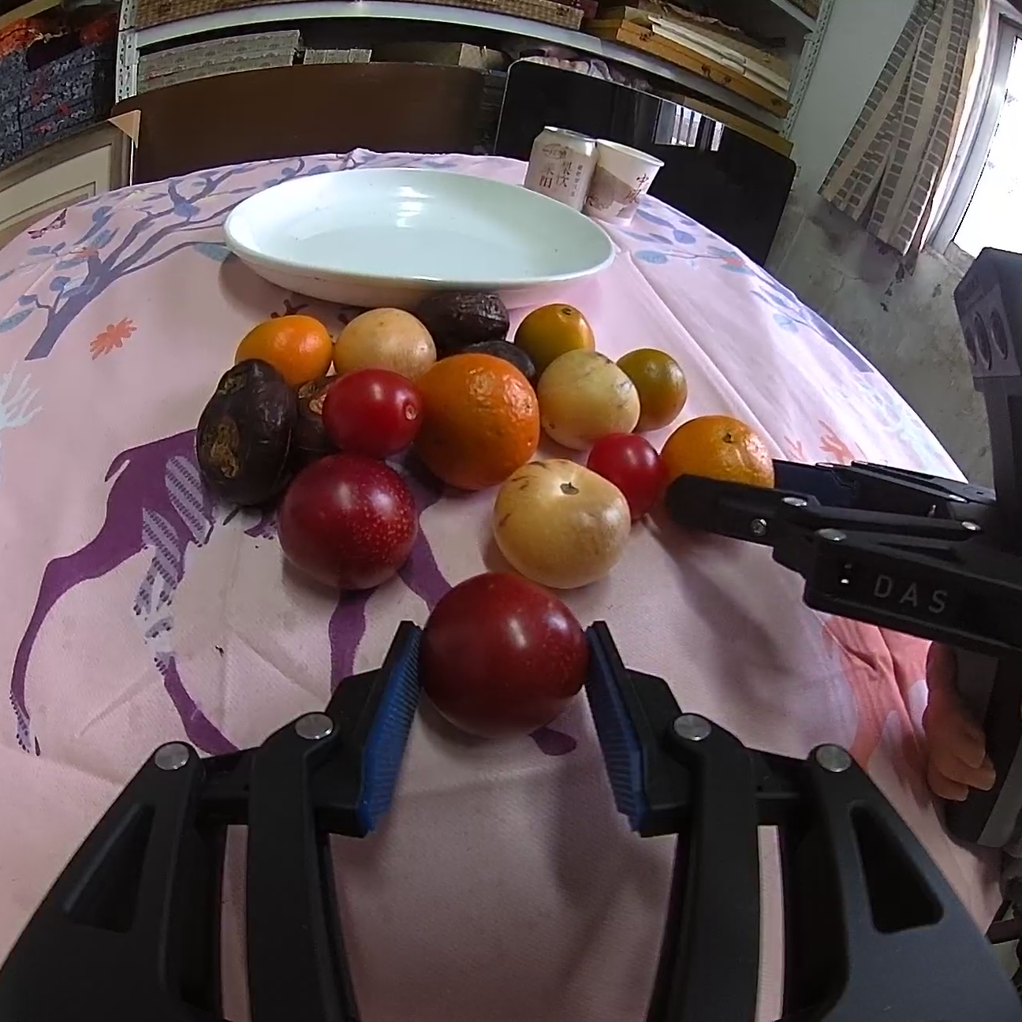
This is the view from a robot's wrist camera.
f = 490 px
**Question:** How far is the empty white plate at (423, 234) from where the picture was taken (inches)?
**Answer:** 12.2 inches

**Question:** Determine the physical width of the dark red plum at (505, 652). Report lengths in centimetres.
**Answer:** 3.9 centimetres

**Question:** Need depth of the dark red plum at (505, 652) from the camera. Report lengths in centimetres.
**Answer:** 10.2 centimetres

